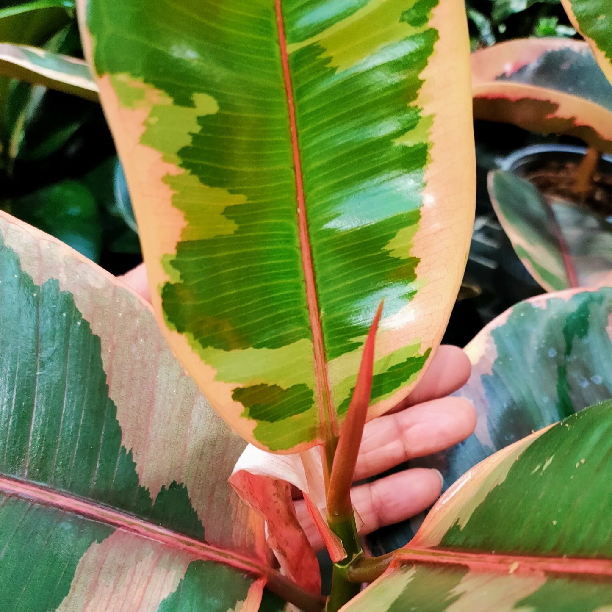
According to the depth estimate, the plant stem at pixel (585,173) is 48.7 centimeters from the camera.
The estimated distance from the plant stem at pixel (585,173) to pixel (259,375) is 36.8 centimeters.
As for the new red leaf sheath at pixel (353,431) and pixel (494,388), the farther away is pixel (494,388).
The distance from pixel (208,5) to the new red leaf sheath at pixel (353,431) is 14.3 centimeters.
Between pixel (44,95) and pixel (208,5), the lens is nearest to pixel (208,5).
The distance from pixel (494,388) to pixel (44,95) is 36.6 centimeters.
